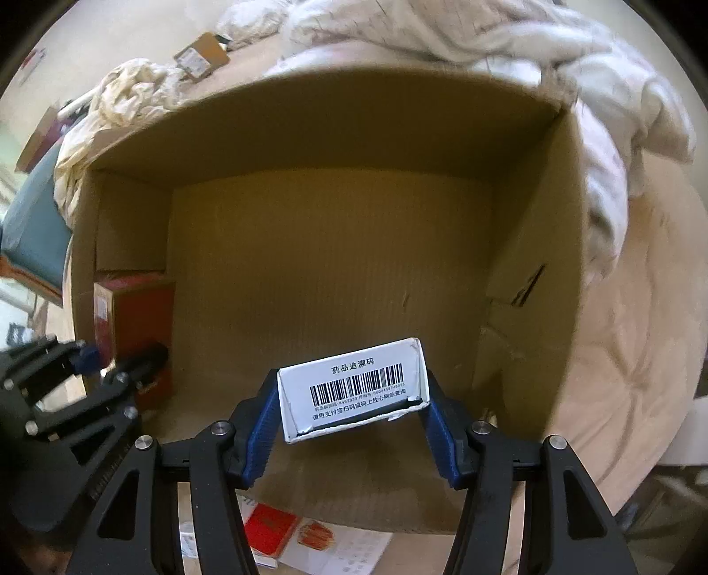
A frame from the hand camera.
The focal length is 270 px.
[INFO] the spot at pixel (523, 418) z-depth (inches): 3
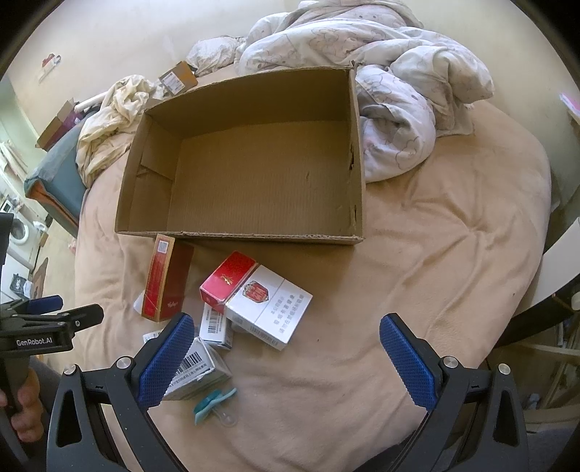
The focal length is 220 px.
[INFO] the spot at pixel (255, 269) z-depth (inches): 8
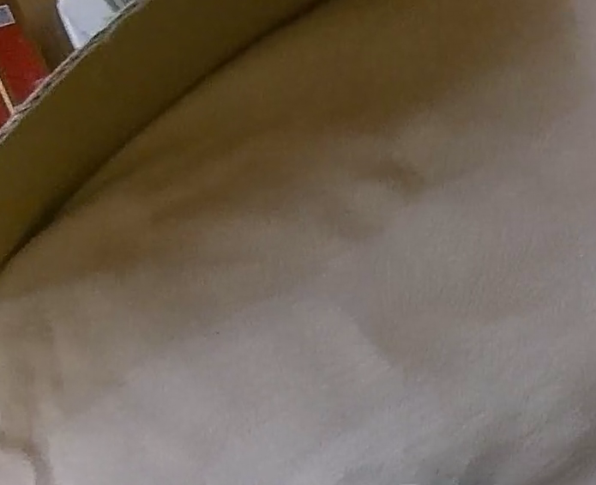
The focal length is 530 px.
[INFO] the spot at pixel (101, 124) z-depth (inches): 6
